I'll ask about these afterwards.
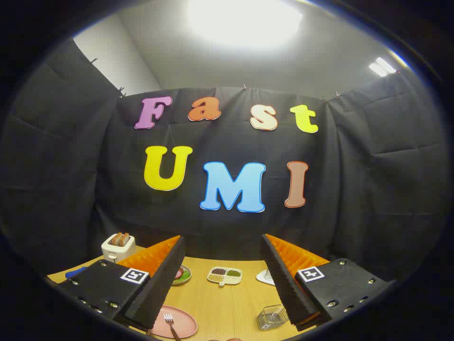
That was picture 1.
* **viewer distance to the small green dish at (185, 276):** 47.3 centimeters.
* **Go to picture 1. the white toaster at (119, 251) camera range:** 36.3 centimeters.
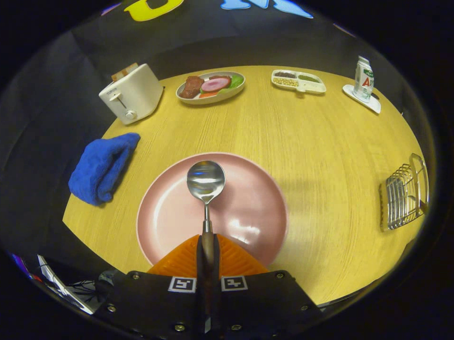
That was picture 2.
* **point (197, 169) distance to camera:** 16.2 centimeters.
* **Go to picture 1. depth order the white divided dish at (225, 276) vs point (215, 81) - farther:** Point (215, 81).
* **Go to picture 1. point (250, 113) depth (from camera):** 88.9 centimeters.
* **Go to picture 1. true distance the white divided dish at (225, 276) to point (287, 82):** 175.6 centimeters.
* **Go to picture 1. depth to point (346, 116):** 79.0 centimeters.
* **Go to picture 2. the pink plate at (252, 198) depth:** 19.7 centimeters.
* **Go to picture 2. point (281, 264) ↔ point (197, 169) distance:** 17.4 centimeters.
